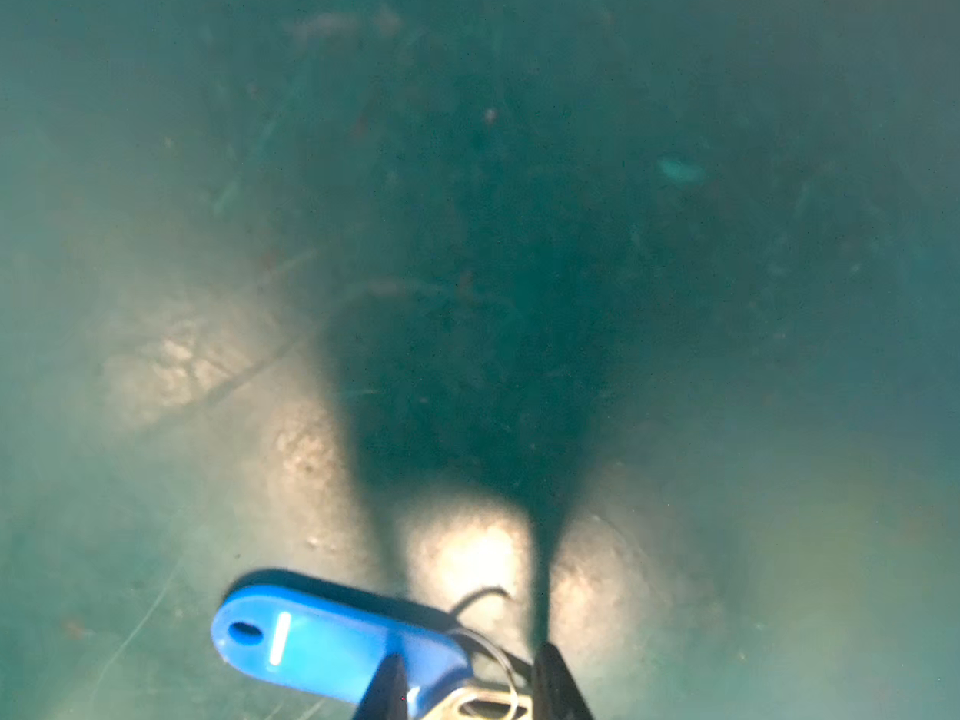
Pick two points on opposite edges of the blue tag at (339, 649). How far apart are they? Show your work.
True size ≈ 4.7 cm
Opposite edges: (214, 617), (461, 681)
Size in the image = √((461 − 214)² + (681 − 617)²) = 255 px
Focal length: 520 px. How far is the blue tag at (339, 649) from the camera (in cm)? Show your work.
Depth = focal length × true size / size in the image = 520 × 4.7 / 255 = 9.6 cm
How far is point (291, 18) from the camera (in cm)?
6.2
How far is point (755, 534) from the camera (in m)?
0.090
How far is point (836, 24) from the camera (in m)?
0.061
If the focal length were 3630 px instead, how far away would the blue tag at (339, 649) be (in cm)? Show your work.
Depth = focal length × true size / size in the image = 3630 × 4.7 / 255 = 66.9 cm
